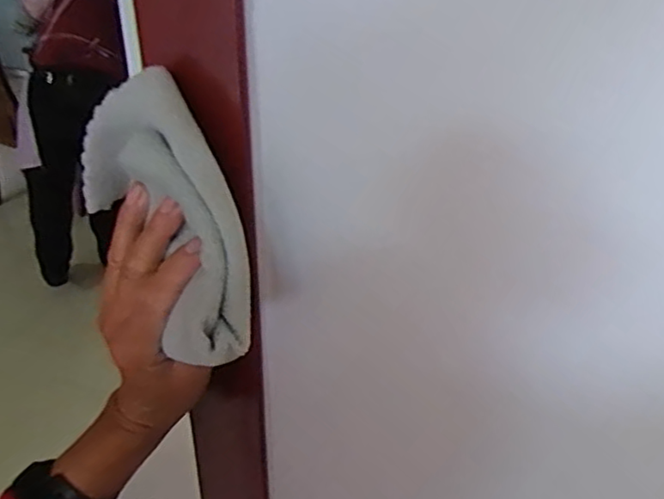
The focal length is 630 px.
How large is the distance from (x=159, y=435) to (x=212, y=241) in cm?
16.6

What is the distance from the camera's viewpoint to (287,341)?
401 mm

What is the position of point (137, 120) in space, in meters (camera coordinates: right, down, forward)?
(-0.100, -0.066, 0.328)

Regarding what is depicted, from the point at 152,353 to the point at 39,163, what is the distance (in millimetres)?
2211

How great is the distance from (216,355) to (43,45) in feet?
7.524

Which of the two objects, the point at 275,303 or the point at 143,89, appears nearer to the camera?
the point at 143,89

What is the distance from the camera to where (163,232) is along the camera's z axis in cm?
35.5

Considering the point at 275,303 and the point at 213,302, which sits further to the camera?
the point at 275,303

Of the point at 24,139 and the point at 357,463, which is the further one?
the point at 24,139

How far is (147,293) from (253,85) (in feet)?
0.415

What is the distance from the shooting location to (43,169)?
92.04 inches

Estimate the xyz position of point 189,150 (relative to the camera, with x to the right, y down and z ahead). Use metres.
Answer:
(-0.072, -0.050, 0.321)

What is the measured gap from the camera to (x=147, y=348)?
36.2 cm

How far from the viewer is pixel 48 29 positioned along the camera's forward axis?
2.233m

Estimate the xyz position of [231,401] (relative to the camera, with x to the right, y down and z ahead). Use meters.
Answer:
(-0.090, 0.137, 0.572)

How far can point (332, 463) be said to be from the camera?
1.468 feet

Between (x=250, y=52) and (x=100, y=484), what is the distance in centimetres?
29.0

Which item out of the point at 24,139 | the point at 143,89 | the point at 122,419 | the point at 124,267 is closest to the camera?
the point at 143,89

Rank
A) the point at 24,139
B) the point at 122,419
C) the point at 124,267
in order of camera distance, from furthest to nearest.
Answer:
1. the point at 24,139
2. the point at 122,419
3. the point at 124,267

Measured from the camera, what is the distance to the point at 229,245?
326 millimetres

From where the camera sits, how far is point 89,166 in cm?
36.6

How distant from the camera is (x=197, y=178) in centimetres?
32.0

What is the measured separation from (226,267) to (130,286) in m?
0.071
